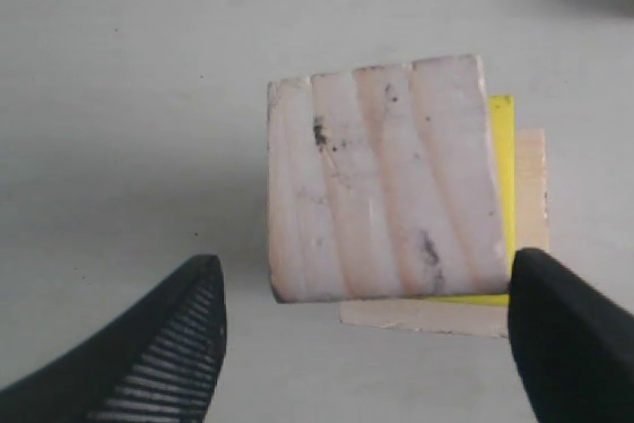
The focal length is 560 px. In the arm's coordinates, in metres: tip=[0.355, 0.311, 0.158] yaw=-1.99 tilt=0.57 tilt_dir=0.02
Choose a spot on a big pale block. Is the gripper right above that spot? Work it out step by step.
Big pale block: pixel (385, 193)
Where the gripper would land: (367, 294)
Gap right in the picture ≈ 0.005 m
Gap up in the picture ≈ 0.021 m
Picture right, in the arm's axes = (cos(yaw), sin(yaw)) = (cos(-1.99), sin(-1.99)) = (-0.407, -0.913)
Picture up, in the arm's axes = (-sin(yaw), cos(yaw)) = (0.913, -0.407)
Move = gap right × picture right + gap up × picture up = 0.005 × (-0.407, -0.913) + 0.021 × (0.913, -0.407) = (0.017, -0.013) m
Target = tip + move = (0.355, 0.311) + (0.017, -0.013) = (0.372, 0.298) m
Distance to move = √(0.017² + (-0.013)²) = 0.021 m
Lined up (within 0.02 m)? 0.021 ≥ 0.02, so no
